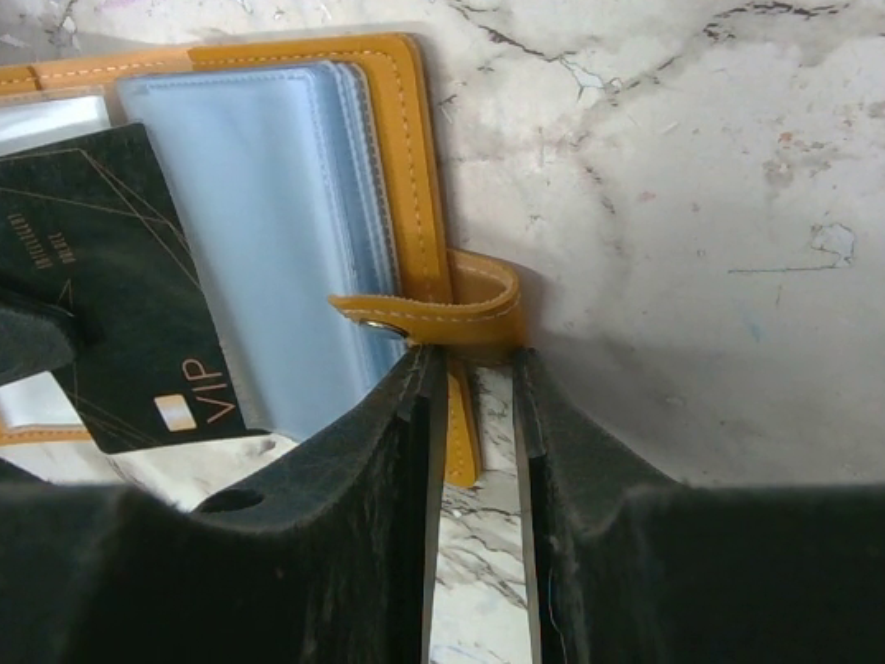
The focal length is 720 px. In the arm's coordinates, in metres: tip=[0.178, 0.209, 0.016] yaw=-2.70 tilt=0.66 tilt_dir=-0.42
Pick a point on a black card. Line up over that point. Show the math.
Black card: pixel (60, 210)
Going straight down, the gripper lands at: (478, 363)
Offset right in the picture ~ -0.095 m
Offset up in the picture ~ 0.027 m
Picture right, in the arm's axes = (cos(yaw), sin(yaw)) = (cos(-2.70), sin(-2.70)) = (-0.904, -0.427)
Picture up, in the arm's axes = (-sin(yaw), cos(yaw)) = (0.427, -0.904)
Move = offset right * picture right + offset up * picture up = -0.095 * (-0.904, -0.427) + 0.027 * (0.427, -0.904) = (0.097, 0.016) m
Goal = tip + move = (0.178, 0.209) + (0.097, 0.016) = (0.275, 0.225) m
Distance to move = sqrt(0.097**2 + 0.016**2) = 0.098 m
Already lined up (within 0.02 m)? 0.098 >= 0.02, so no
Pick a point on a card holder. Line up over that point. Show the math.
Card holder: pixel (457, 305)
Going straight down, the gripper lands at: (478, 363)
Offset right in the picture ~ 0.000 m
Offset up in the picture ~ 0.016 m
Picture right, in the arm's axes = (cos(yaw), sin(yaw)) = (cos(-2.70), sin(-2.70)) = (-0.904, -0.427)
Picture up, in the arm's axes = (-sin(yaw), cos(yaw)) = (0.427, -0.904)
Move = offset right * picture right + offset up * picture up = 0.000 * (-0.904, -0.427) + 0.016 * (0.427, -0.904) = (0.007, -0.014) m
Goal = tip + move = (0.178, 0.209) + (0.007, -0.014) = (0.185, 0.195) m
Distance to move = sqrt(0.007**2 + (-0.014)**2) = 0.016 m
Already lined up (within 0.02 m)? 0.016 < 0.02, so yes
